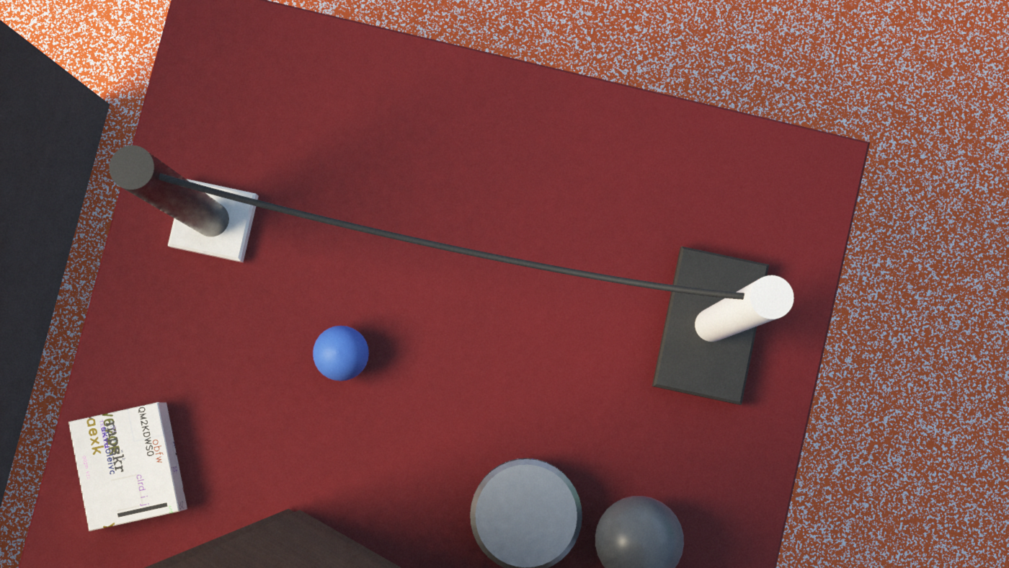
What width must the gripper clear to close on the box in cm?
7.5 centimeters
Tell me how wide the ball at pixel (340, 353) is. Use cm.
4.2 centimeters
How far apart, point to point, are the box at pixel (127, 466) and the ball at pixel (340, 353) in cm?
18.5 centimeters
